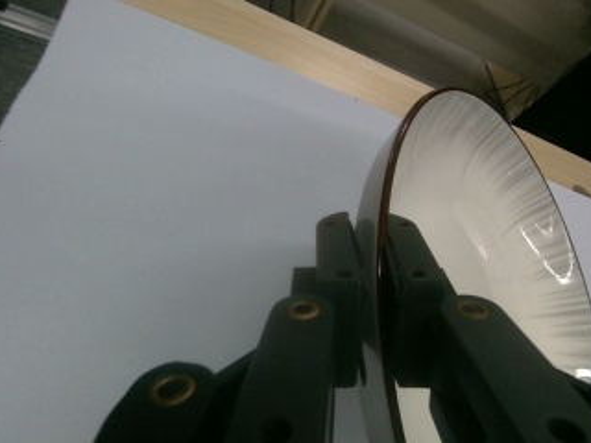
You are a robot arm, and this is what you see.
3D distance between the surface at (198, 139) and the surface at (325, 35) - 57.5 in.
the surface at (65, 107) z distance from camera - 8.4 in.
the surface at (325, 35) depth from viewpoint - 60.1 in.
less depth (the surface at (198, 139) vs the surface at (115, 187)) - The surface at (115, 187).
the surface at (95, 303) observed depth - 6.9 in.
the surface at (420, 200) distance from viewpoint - 7.2 in.
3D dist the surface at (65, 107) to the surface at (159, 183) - 2.4 in.
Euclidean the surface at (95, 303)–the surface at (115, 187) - 2.3 in.
